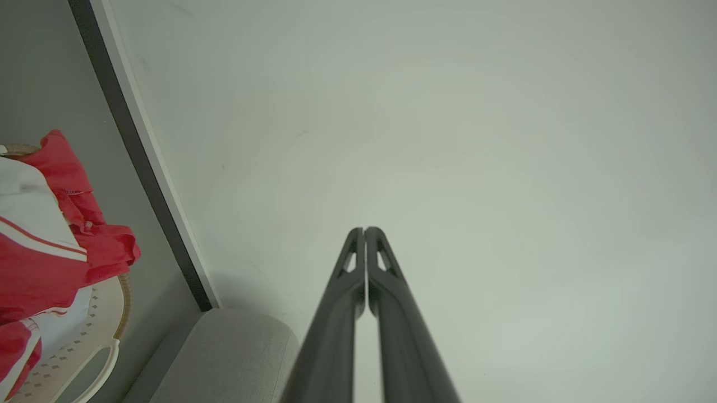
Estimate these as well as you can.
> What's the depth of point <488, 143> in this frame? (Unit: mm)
544 mm.
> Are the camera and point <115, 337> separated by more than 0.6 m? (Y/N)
N.
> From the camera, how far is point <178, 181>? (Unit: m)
0.609 m.
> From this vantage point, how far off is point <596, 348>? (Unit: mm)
845 mm.
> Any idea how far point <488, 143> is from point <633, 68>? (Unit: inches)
10.6 in.
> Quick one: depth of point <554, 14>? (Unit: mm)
435 mm.
